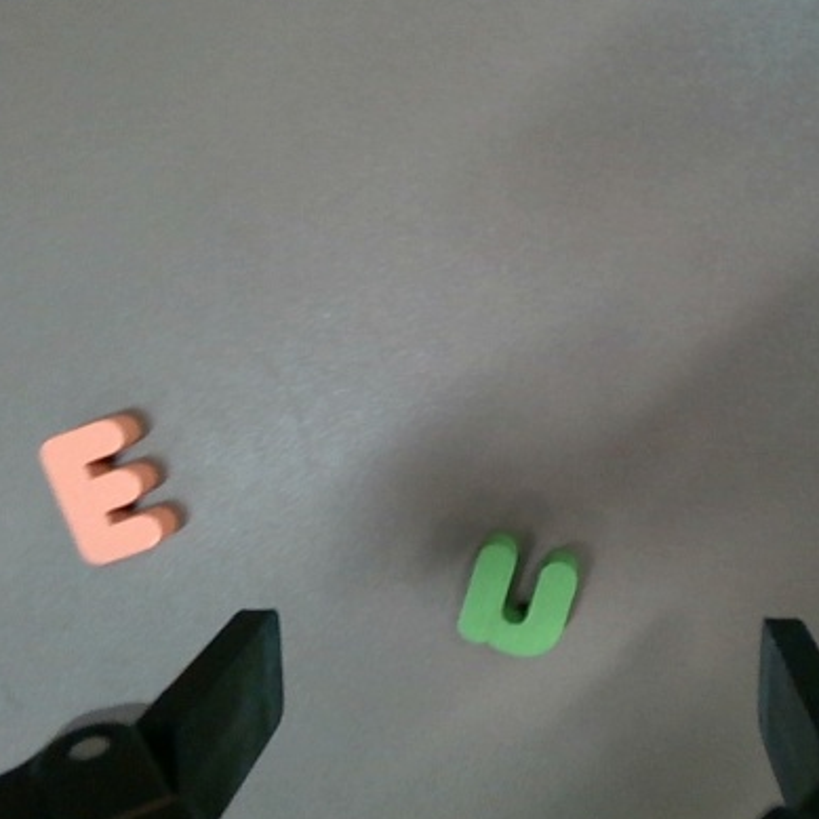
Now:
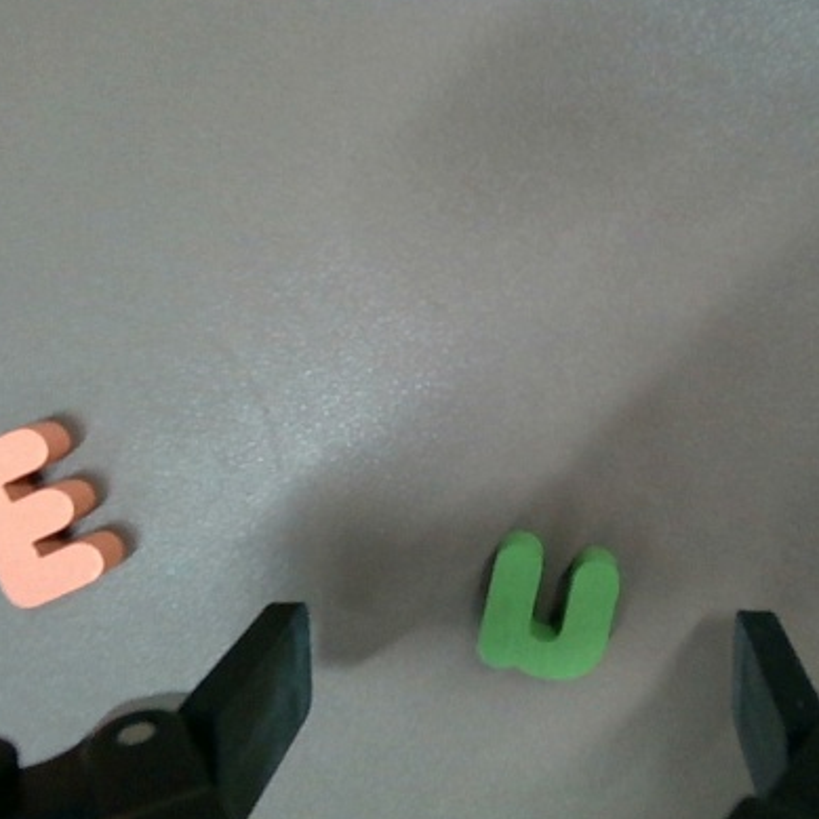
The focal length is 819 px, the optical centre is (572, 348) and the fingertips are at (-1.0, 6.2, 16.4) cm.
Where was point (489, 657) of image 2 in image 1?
[466, 633]
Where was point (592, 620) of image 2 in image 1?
[553, 609]
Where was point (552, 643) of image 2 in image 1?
[519, 625]
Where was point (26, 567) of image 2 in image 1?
[98, 532]
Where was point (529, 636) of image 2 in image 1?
[501, 618]
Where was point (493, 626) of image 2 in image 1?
[472, 608]
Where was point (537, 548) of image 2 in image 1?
[513, 547]
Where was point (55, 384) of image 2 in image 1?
[132, 383]
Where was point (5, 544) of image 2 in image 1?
[83, 512]
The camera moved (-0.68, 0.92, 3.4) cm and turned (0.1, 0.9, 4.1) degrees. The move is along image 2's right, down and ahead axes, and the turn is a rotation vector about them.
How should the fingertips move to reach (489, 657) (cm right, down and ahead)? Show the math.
Same point in image 1: (466, 633)
Lens distortion: small
Corrected for the turn = (466, 633) rotated by (-0.1, -0.9, -4.1) degrees = (474, 642)
Disparity in x = 474 - 489 = -15 px
Pixels from centre = 474 - 572 = -98 px
Depth = (focal length · move right - pixels from centre · move ahead) / disparity = (819 · (-0.68) - (-98) · 3.4) / (-15) = (-556.92 - (-333.2)) / (-15) = -223.72 / (-15) = 14.9 cm
Right of the camera = (x - centre x) · depth / focal length = (489 - 572) · 14.9 / 819 = -1.5 cm
Down from the camera = (y - centre y) · depth / focal length = (657 - 348) · 14.9 / 819 = 5.6 cm
From the fingertips = (right, down, depth) - fingertips = (-1.5, 5.6, 14.9) - (-1.0, 6.2, 16.4) = (-0.5, -0.6, -1.5) cm
Between the fingers? yes
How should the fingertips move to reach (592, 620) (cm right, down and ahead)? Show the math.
Same point in image 1: (553, 609)
Lens distortion: small
Corrected for the turn = (553, 609) rotated by (-0.1, -0.9, -4.1) degrees = (559, 612)
Disparity in x = 559 - 592 = -33 px
Pixels from centre = 559 - 572 = -13 px
Depth = (focal length · move right - pixels from centre · move ahead) / disparity = (819 · (-0.68) - (-13) · 3.4) / (-33) = (-556.92 - (-44.2)) / (-33) = -512.72 / (-33) = 15.5 cm
Right of the camera = (x - centre x) · depth / focal length = (592 - 572) · 15.5 / 819 = 0.4 cm
Down from the camera = (y - centre y) · depth / focal length = (620 - 348) · 15.5 / 819 = 5.1 cm
From the fingertips = (right, down, depth) - fingertips = (0.4, 5.1, 15.5) - (-1.0, 6.2, 16.4) = (1.4, -1.1, -0.9) cm
Between the fingers? maybe
